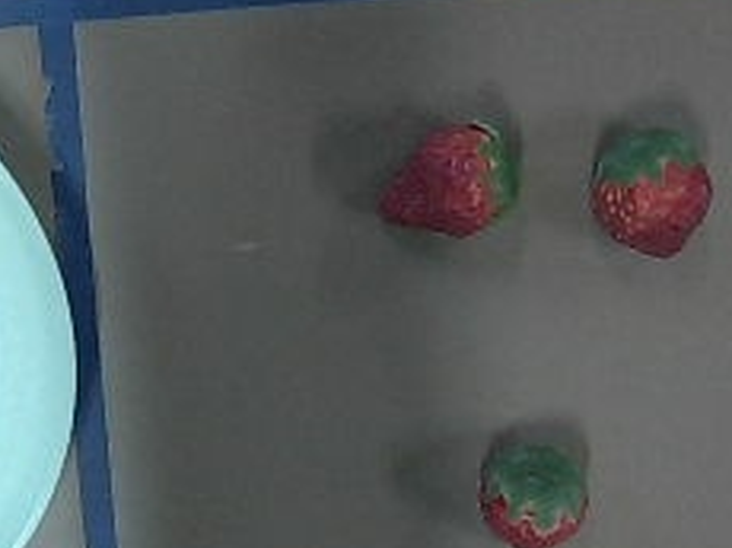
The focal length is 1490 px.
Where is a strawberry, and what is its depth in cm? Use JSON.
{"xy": [654, 189], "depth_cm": 40.7}
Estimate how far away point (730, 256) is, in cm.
44.3
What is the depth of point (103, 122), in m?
0.425
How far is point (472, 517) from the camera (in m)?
0.464
